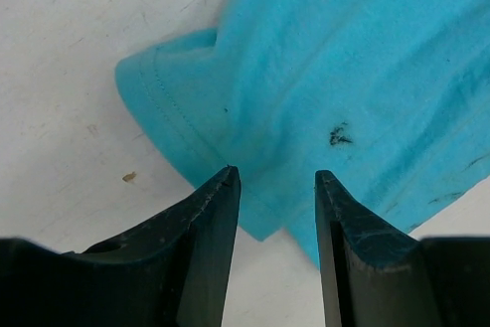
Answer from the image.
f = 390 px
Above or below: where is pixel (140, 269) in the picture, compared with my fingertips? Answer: Below
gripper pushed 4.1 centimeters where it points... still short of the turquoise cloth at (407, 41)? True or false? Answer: True
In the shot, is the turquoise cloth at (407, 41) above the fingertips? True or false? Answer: True
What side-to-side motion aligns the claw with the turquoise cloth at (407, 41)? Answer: Right 0.058 meters
